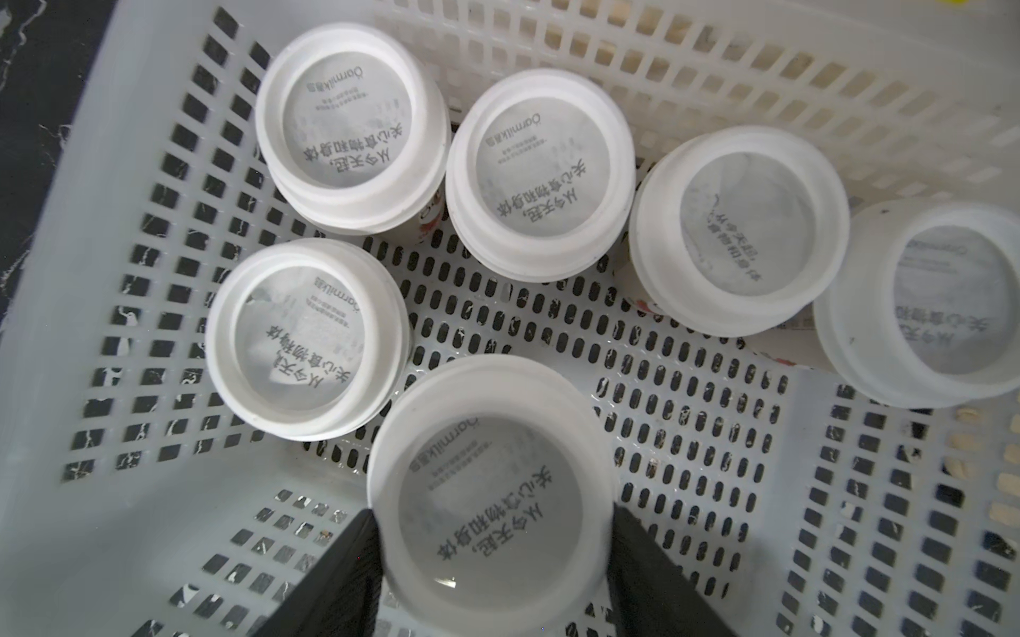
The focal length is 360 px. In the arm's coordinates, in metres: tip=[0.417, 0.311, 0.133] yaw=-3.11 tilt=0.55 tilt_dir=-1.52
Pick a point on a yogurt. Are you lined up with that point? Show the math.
Yogurt: at (491, 484)
Going straight down, the gripper lands at: (496, 526)
Offset right in the picture ≈ -0.002 m
Offset up in the picture ≈ 0.013 m
Picture right, in the arm's axes = (cos(yaw), sin(yaw)) = (cos(-3.11), sin(-3.11)) = (-1.000, -0.032)
Picture up, in the arm's axes = (-sin(yaw), cos(yaw)) = (0.032, -1.000)
Move = offset right * picture right + offset up * picture up = -0.002 * (-1.000, -0.032) + 0.013 * (0.032, -1.000) = (0.002, -0.013) m
Goal = tip + move = (0.417, 0.311) + (0.002, -0.013) = (0.419, 0.298) m
Distance to move = sqrt(0.002^2 + (-0.013)^2) = 0.013 m
Lined up (within 0.02 m)? 0.013 < 0.02, so yes
